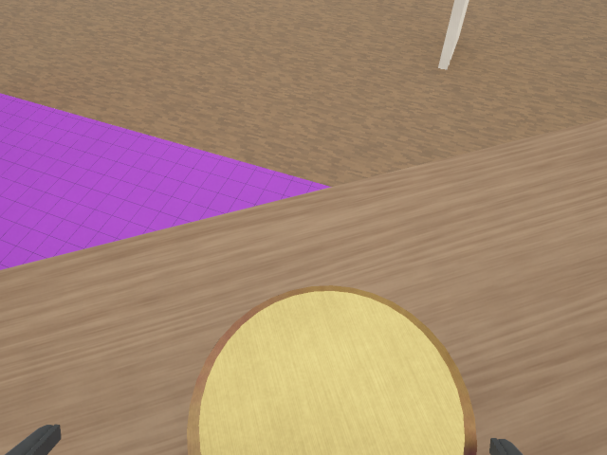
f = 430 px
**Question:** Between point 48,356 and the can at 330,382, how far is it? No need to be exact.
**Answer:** About 19 cm.

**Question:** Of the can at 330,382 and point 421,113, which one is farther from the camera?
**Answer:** Point 421,113.

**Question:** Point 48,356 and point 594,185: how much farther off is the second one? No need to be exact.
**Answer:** About 6 cm.

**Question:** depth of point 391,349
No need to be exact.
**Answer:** About 12 cm.

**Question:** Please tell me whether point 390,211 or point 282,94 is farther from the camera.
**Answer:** Point 282,94.

